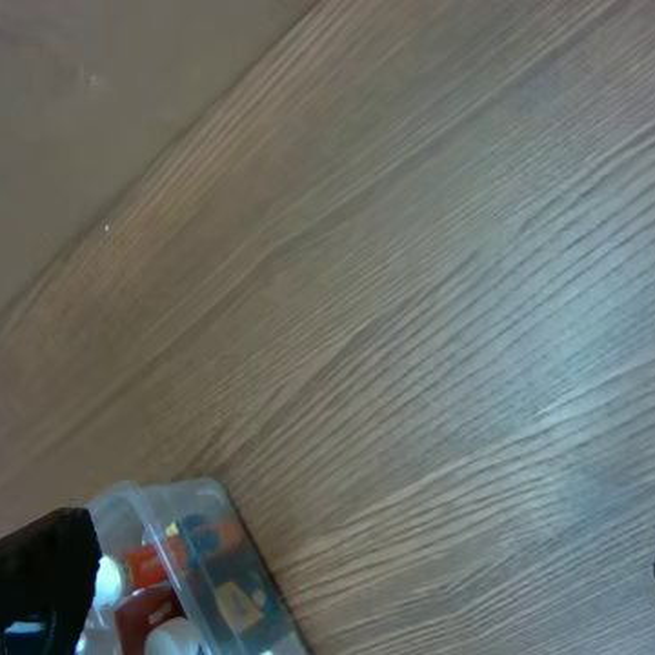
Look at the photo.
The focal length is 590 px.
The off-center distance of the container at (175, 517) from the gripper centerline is 15 centimetres left.
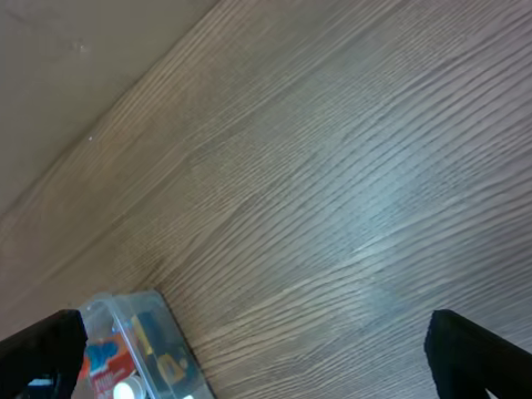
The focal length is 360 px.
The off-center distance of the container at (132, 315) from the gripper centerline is 15 centimetres left.
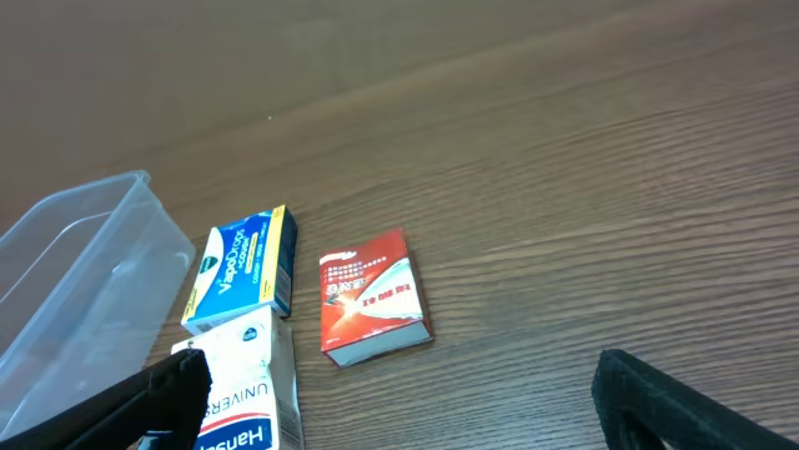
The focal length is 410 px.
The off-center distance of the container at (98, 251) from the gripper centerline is 24 centimetres left.
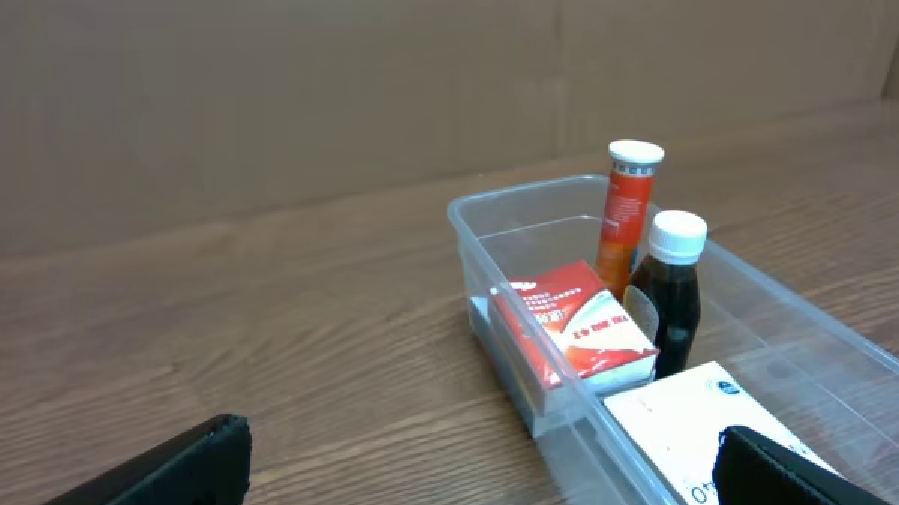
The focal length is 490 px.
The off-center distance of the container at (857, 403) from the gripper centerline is 18 centimetres right.
